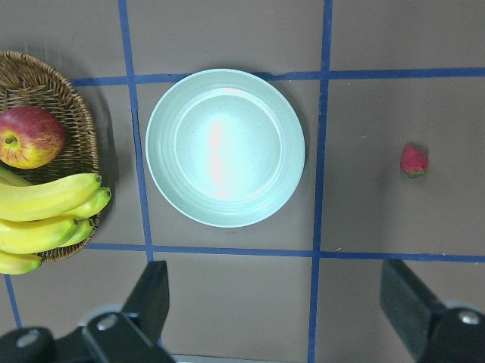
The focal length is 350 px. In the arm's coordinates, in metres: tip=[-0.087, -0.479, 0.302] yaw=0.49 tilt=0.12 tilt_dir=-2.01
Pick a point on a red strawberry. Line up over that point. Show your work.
Red strawberry: at (414, 162)
Spot straight below the gripper: (284, 147)
Error right in the image ≈ 0.150 m
Error up in the image ≈ -0.016 m
Image right, in the arm's axes = (cos(yaw), sin(yaw)) = (cos(0.49), sin(0.49)) = (0.882, 0.471)
Image up, in the arm's axes = (-sin(yaw), cos(yaw)) = (-0.471, 0.882)
Move = error right × image right + error up × image up = 0.150 × (0.882, 0.471) + (-0.016) × (-0.471, 0.882) = (0.140, 0.057) m
New position = tip + move = (-0.087, -0.479) + (0.140, 0.057) = (0.053, -0.422) m
Distance to move = √(0.140² + 0.057²) = 0.151 m
Already lined up (within 0.02 m)? 0.151 ≥ 0.02, so no
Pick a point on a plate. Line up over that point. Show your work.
Plate: at (224, 145)
Spot straight below the gripper: (284, 147)
Error right in the image ≈ -0.075 m
Error up in the image ≈ 0.002 m
Image right, in the arm's axes = (cos(yaw), sin(yaw)) = (cos(0.49), sin(0.49)) = (0.882, 0.471)
Image up, in the arm's axes = (-sin(yaw), cos(yaw)) = (-0.471, 0.882)
Move = error right × image right + error up × image up = -0.075 × (0.882, 0.471) + 0.002 × (-0.471, 0.882) = (-0.067, -0.034) m
New position = tip + move = (-0.087, -0.479) + (-0.067, -0.034) = (-0.154, -0.513) m
Distance to move = √((-0.067)² + (-0.034)²) = 0.075 m
Already lined up (within 0.02 m)? 0.075 ≥ 0.02, so no
